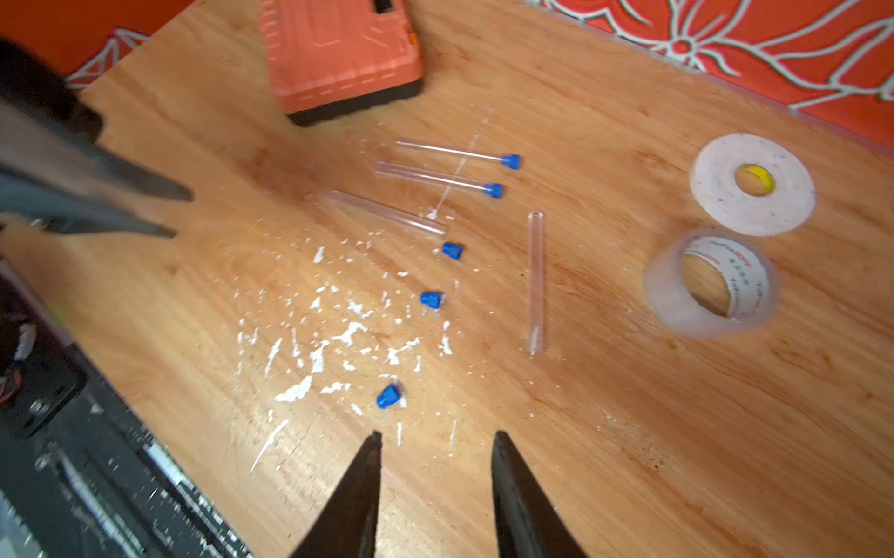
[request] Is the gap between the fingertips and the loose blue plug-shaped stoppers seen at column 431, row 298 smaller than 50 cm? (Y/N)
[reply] Y.
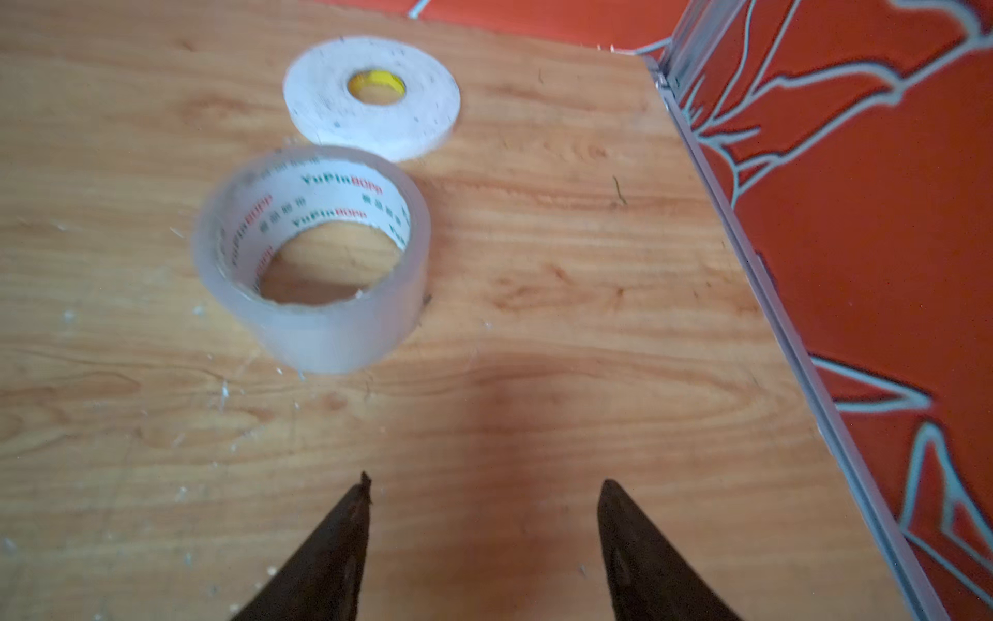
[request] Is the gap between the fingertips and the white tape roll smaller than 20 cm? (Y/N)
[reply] N.
